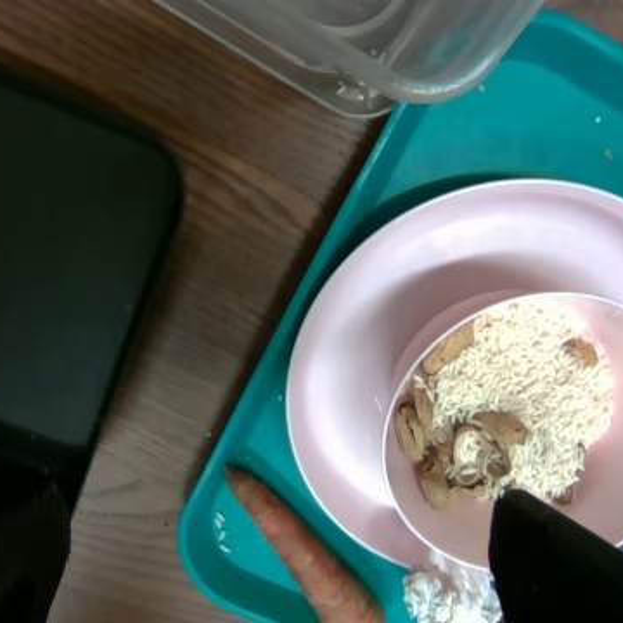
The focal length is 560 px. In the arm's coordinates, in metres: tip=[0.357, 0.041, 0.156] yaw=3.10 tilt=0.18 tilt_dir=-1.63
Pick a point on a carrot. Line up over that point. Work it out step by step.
Carrot: pixel (307, 563)
Where the gripper would land: (280, 290)
Gap right in the image ~ 0.013 m
Gap up in the image ~ -0.129 m
Image right, in the arm's axes = (cos(yaw), sin(yaw)) = (cos(3.10), sin(3.10)) = (-0.999, 0.042)
Image up, in the arm's axes = (-sin(yaw), cos(yaw)) = (-0.042, -0.999)
Move = gap right * image right + gap up * image up = 0.013 * (-0.999, 0.042) + (-0.129) * (-0.042, -0.999) = (-0.008, 0.129) m
Target = tip + move = (0.357, 0.041) + (-0.008, 0.129) = (0.349, 0.170) m
Distance to move = sqrt((-0.008)**2 + 0.129**2) = 0.129 m
Lined up to begin with (within 0.02 m)? 0.129 >= 0.02, so no
